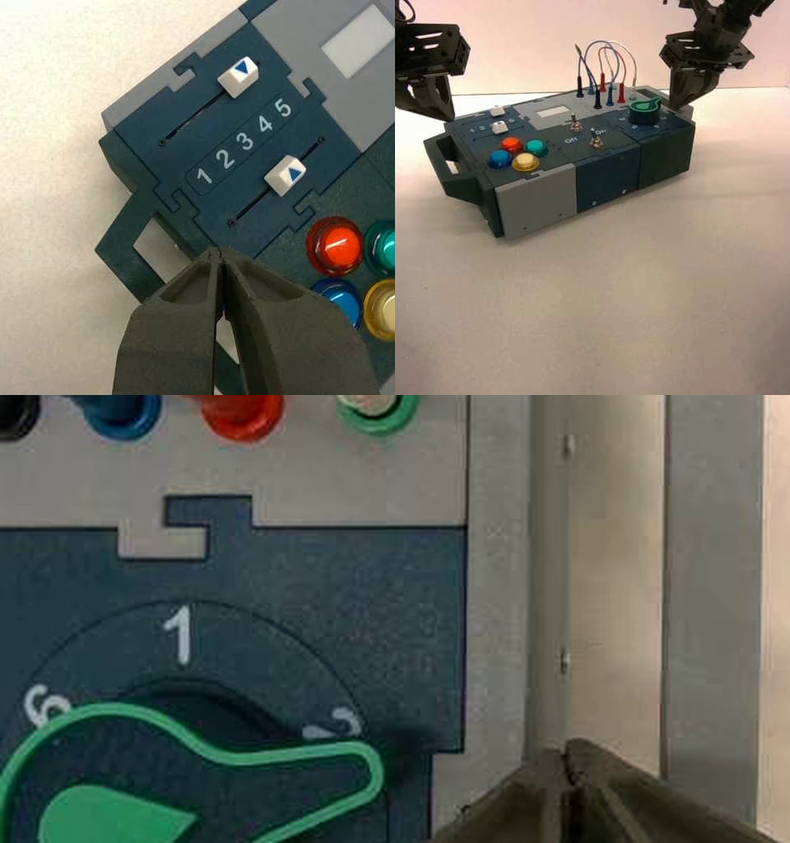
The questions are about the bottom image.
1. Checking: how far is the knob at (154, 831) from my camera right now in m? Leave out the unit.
0.142
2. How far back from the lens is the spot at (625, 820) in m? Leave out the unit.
0.102
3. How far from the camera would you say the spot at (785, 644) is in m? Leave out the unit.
0.209
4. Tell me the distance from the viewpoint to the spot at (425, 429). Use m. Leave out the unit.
0.145
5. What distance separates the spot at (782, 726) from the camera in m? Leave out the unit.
0.210
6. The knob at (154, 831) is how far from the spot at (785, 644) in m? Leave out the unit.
0.150
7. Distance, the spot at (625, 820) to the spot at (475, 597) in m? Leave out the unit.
0.050
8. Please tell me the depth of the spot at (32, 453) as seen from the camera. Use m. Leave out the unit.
0.162
